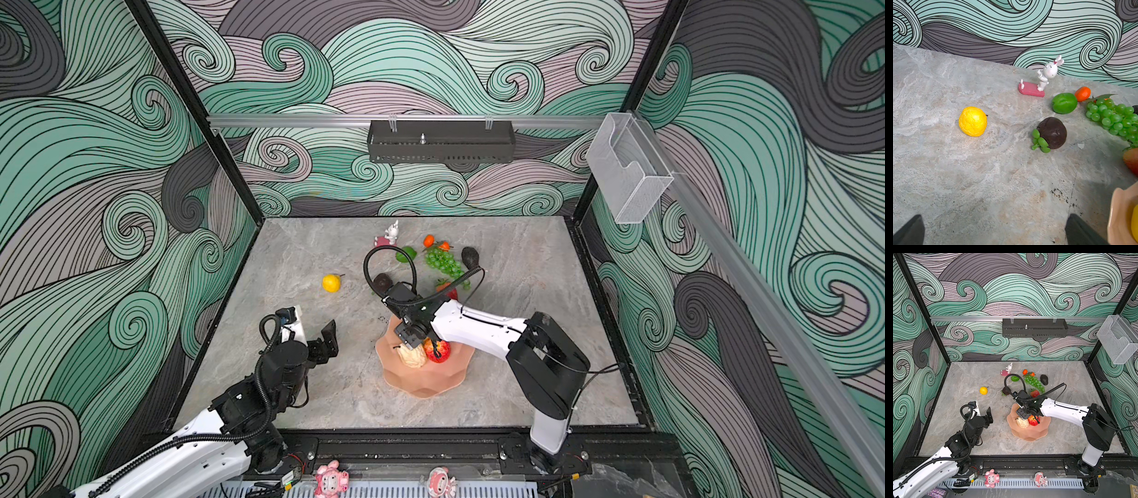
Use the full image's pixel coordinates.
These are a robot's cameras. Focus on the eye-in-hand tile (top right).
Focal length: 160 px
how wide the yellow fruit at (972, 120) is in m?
I'd put it at 0.054 m.
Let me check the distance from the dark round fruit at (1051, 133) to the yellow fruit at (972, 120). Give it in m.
Around 0.149 m, point to point.
